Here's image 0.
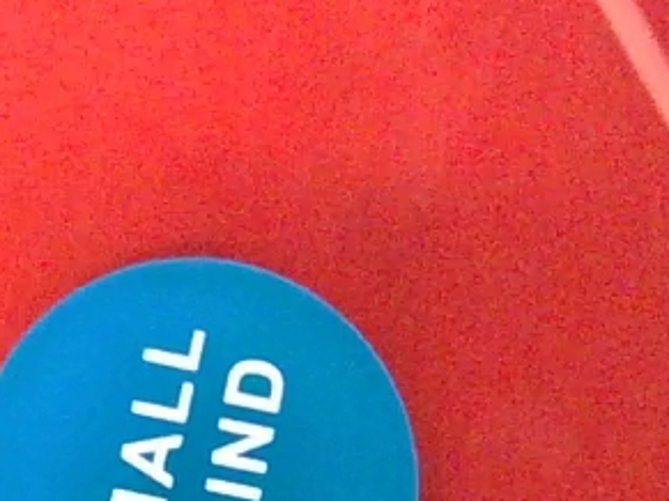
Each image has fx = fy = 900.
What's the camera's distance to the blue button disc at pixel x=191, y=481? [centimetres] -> Approximately 9.0 centimeters
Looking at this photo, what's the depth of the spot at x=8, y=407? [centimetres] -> Approximately 8.8 centimeters
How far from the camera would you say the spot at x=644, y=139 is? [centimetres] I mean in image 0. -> Approximately 11.5 centimeters
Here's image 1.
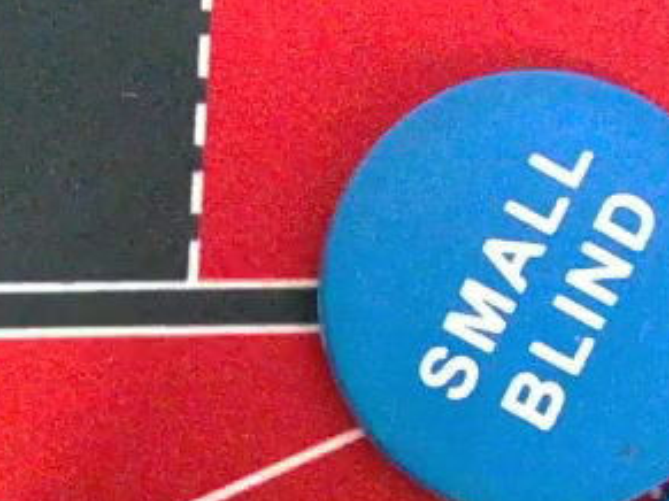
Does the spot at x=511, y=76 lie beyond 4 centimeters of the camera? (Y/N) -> Y
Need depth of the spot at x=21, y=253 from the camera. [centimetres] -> Approximately 9.4 centimeters
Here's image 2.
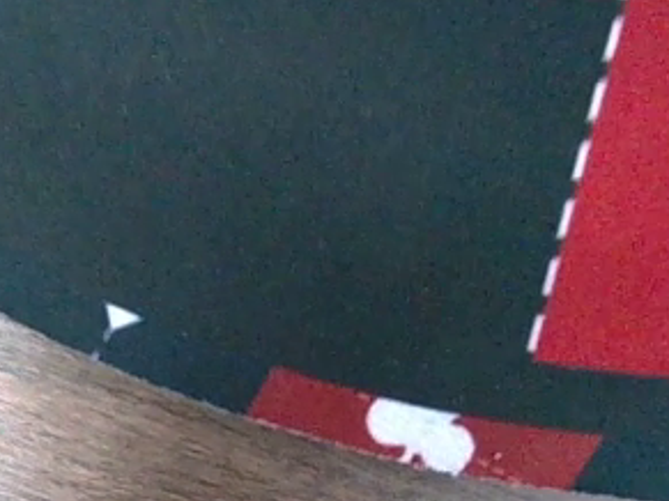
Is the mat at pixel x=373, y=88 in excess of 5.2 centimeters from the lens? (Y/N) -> Y
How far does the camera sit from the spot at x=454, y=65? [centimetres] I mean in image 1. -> Approximately 10.8 centimeters
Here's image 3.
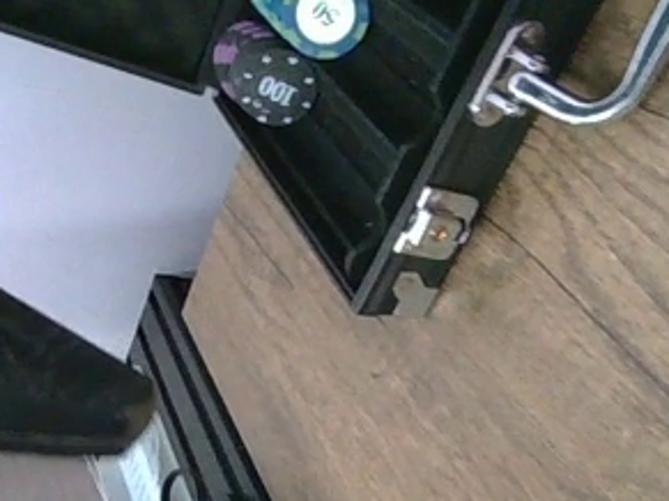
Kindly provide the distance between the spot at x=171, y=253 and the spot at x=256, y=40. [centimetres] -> Approximately 21.9 centimeters
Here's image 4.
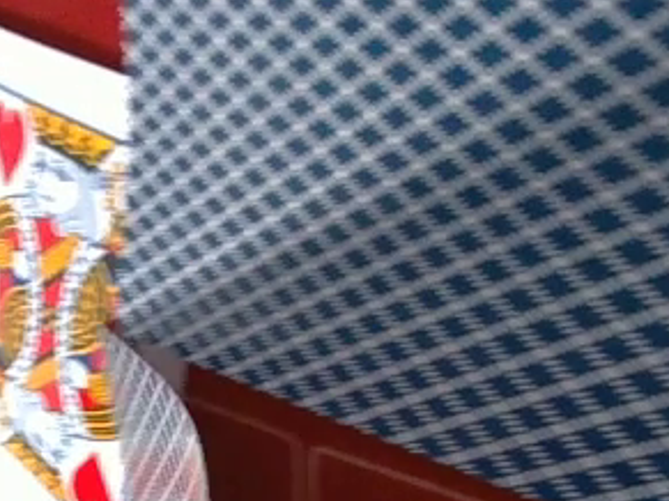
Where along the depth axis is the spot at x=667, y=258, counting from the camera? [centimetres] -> Approximately 8.0 centimeters
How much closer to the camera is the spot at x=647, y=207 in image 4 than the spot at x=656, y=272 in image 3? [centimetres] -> 20.2 centimeters
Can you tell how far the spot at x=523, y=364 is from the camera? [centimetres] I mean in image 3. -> Approximately 32.0 centimeters
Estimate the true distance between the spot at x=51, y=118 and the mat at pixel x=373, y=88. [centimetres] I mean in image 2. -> Approximately 4.0 centimeters
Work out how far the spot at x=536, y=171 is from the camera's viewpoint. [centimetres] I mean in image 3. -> Approximately 33.2 centimeters
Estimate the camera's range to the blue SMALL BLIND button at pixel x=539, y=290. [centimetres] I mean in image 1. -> Approximately 10.2 centimeters
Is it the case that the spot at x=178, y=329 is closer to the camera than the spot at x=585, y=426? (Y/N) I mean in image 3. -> N
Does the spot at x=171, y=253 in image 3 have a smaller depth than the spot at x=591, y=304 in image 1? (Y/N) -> N
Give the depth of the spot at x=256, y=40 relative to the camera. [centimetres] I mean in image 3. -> Approximately 45.6 centimeters
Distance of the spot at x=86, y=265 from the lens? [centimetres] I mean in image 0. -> Approximately 10.0 centimeters
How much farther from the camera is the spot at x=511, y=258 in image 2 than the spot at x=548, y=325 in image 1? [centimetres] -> 2.0 centimeters
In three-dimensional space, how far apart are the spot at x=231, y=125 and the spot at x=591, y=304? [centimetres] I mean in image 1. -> Approximately 4.4 centimeters
